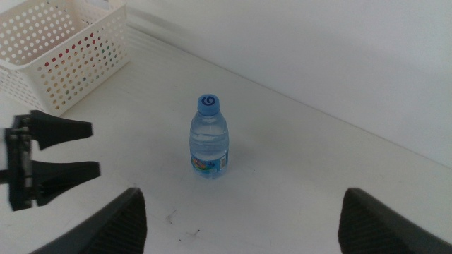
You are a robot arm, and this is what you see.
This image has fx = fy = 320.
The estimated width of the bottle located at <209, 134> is 2.3 inches.
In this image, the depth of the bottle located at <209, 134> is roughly 18.6 inches.
